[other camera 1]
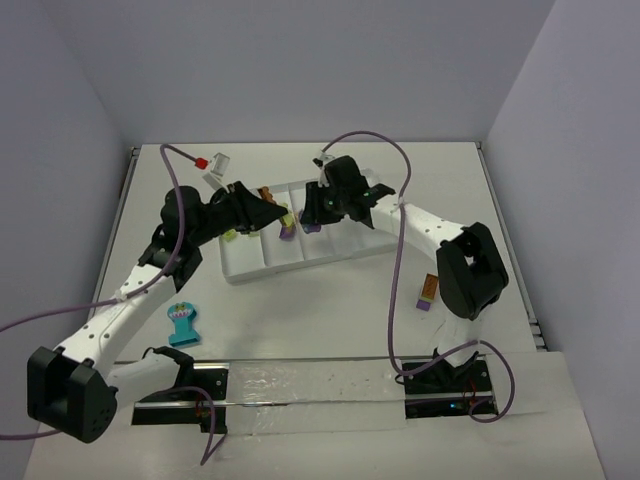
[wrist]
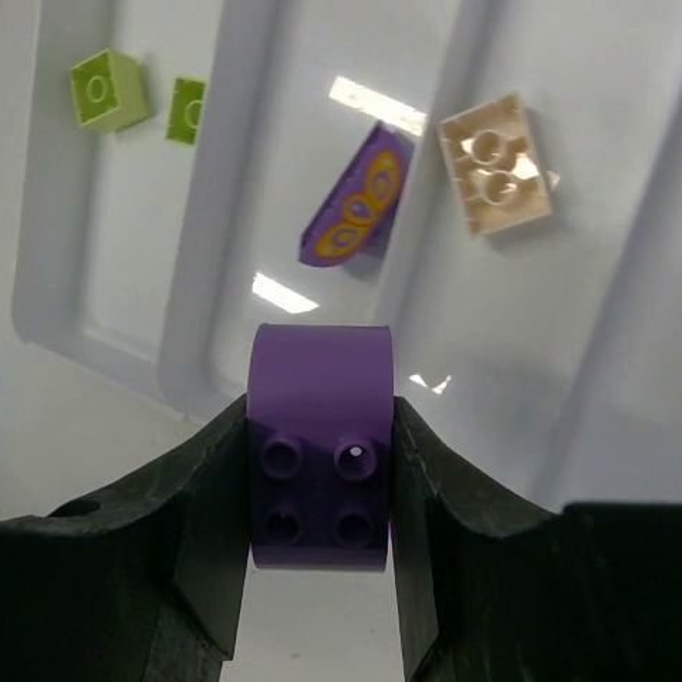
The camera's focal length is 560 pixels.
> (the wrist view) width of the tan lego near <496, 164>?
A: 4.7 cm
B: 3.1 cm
B
